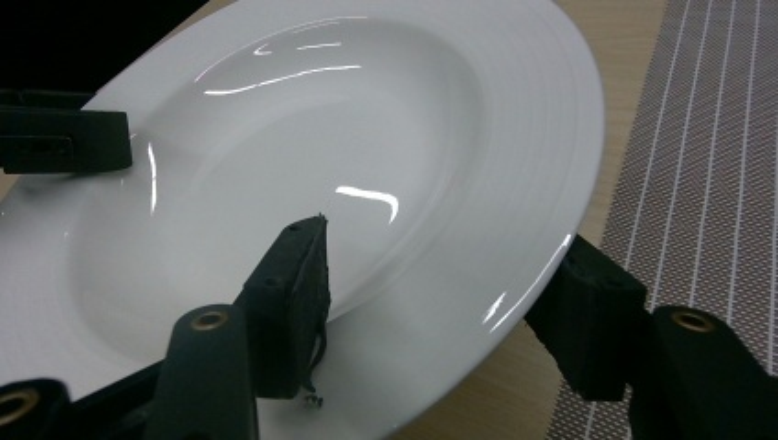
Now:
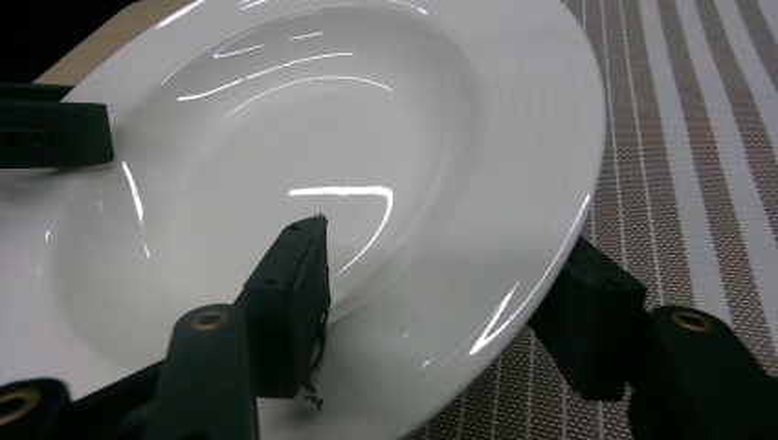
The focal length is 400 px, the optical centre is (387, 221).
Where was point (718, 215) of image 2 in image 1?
out of view
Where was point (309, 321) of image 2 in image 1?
on the gripper
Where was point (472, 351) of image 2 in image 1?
moved
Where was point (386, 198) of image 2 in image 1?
moved
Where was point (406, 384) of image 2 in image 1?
moved
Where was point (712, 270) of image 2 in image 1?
out of view
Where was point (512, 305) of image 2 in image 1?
moved
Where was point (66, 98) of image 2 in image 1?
moved
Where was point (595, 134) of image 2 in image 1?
moved
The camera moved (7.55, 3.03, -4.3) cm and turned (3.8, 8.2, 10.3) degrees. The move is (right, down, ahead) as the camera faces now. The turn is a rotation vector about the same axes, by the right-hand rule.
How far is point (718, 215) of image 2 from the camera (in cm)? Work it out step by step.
Match in image 1: out of view, so can't triangulate
Depth ~ 18.0 cm
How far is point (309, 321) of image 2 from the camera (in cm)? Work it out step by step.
Match in image 1: it moves with the camera, so can't triangulate
Depth ~ 7.5 cm
